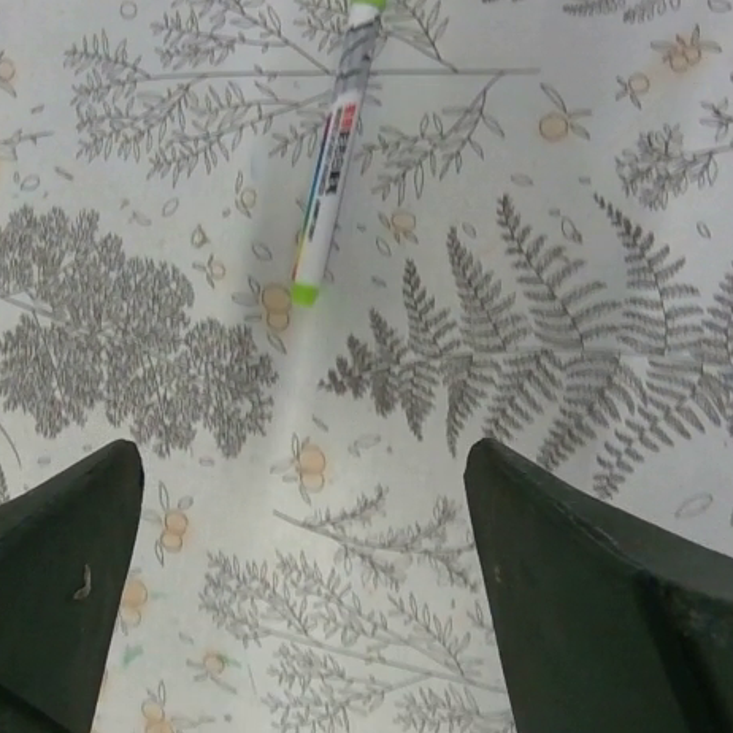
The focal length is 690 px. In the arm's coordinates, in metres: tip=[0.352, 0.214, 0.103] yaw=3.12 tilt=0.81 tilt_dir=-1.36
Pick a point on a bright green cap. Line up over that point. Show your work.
Bright green cap: at (302, 291)
Going straight down, the gripper lands at: (371, 396)
Offset right in the image ≈ -0.022 m
Offset up in the image ≈ 0.038 m
Image right, in the arm's axes = (cos(yaw), sin(yaw)) = (cos(3.12), sin(3.12)) = (-1.000, 0.022)
Image up, in the arm's axes = (-sin(yaw), cos(yaw)) = (-0.022, -1.000)
Move = offset right * image right + offset up * image up = -0.022 * (-1.000, 0.022) + 0.038 * (-0.022, -1.000) = (0.021, -0.038) m
Goal = tip + move = (0.352, 0.214) + (0.021, -0.038) = (0.373, 0.176) m
Length of the move = sqrt(0.021^2 + (-0.038)^2) = 0.043 m
Lined up to begin with (within 0.02 m)? 0.043 >= 0.02, so no
